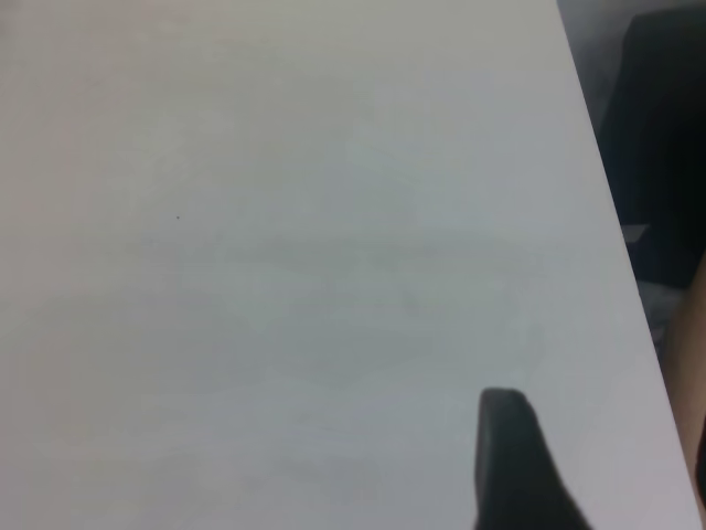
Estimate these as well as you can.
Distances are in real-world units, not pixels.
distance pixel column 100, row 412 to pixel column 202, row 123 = 247 mm
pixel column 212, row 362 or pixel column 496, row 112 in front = pixel column 212, row 362
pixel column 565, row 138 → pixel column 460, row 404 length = 257 mm
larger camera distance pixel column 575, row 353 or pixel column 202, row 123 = pixel column 202, row 123
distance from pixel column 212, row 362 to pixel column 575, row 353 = 249 mm
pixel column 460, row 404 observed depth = 447 mm
